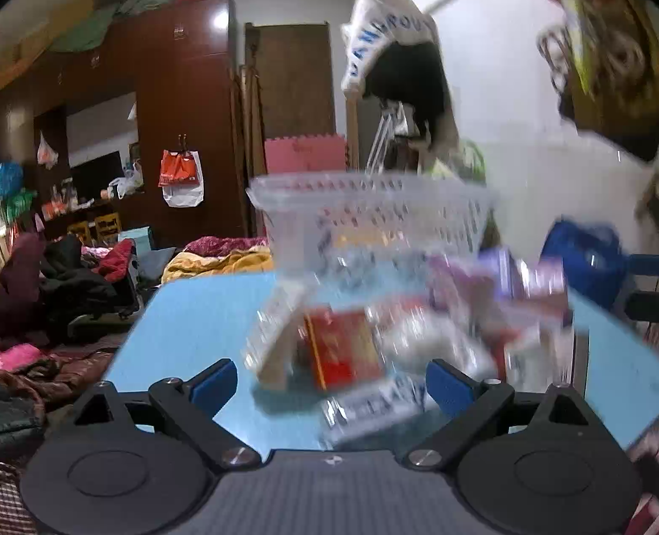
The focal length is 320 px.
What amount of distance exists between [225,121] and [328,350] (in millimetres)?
2362

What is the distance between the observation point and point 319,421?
0.197 m

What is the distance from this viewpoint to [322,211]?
0.276 m

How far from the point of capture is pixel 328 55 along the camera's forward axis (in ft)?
8.113

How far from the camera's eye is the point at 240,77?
2.318 metres

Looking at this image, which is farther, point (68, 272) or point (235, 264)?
point (235, 264)

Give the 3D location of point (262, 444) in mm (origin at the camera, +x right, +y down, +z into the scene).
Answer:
(-43, 113, 177)

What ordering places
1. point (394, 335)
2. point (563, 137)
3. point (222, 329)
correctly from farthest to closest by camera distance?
point (563, 137) → point (222, 329) → point (394, 335)

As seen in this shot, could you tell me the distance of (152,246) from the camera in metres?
2.258

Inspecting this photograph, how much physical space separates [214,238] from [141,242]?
1351 millimetres

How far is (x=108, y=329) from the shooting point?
0.785 m

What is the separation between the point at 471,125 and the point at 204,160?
6.158 feet

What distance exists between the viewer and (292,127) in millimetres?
2674

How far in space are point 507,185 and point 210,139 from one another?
2.039 m

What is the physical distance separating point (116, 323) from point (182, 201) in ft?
5.376

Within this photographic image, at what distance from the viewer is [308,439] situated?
0.599ft

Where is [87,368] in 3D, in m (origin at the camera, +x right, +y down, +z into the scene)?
(-0.615, 0.242, 0.592)

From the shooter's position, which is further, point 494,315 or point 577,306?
point 577,306

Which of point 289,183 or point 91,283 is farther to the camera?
point 91,283

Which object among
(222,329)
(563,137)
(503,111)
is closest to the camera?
(222,329)

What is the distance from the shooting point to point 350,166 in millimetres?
2849

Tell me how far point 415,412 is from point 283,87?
2966mm

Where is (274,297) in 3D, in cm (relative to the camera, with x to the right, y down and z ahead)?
(-4.1, 2.2, 23.0)
